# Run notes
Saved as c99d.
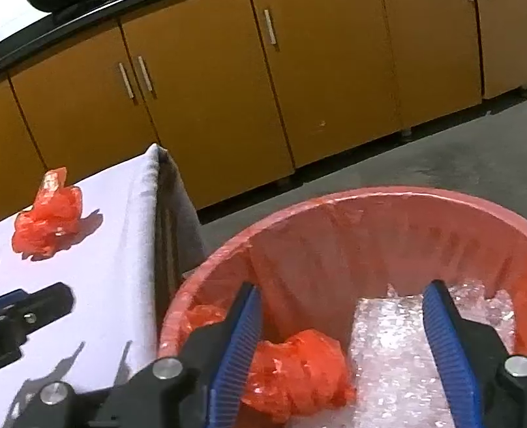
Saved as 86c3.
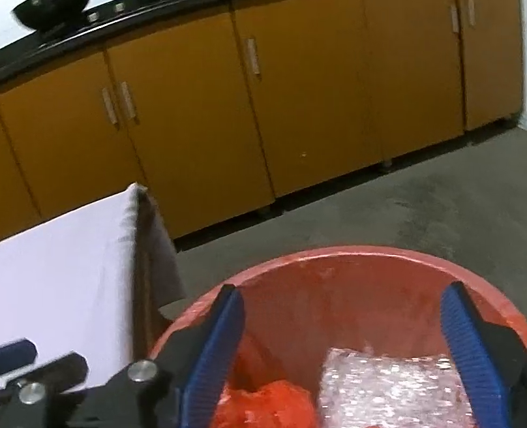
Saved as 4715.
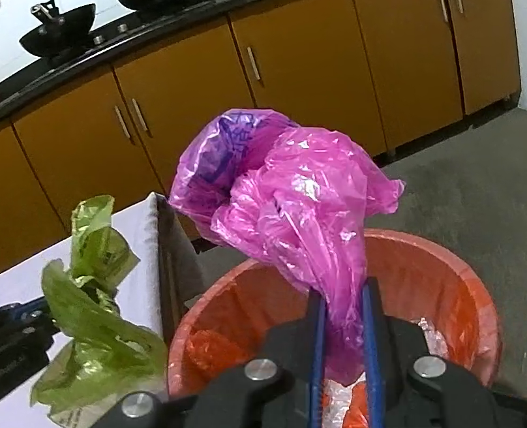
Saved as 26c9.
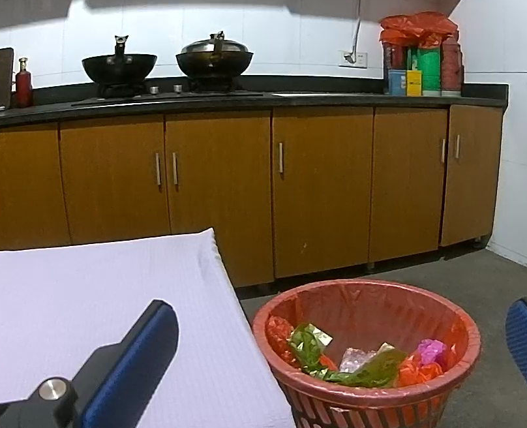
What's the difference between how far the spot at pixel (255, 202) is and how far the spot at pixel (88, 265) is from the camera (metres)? 0.794 m.
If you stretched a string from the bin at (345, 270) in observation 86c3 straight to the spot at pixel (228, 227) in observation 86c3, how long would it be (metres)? 1.058 m.
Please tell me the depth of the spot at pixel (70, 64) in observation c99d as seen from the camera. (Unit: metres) 1.000 m.
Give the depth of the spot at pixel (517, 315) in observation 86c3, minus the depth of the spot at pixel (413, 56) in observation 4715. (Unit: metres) -1.049 m.
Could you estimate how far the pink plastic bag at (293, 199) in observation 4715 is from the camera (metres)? 0.125 m.
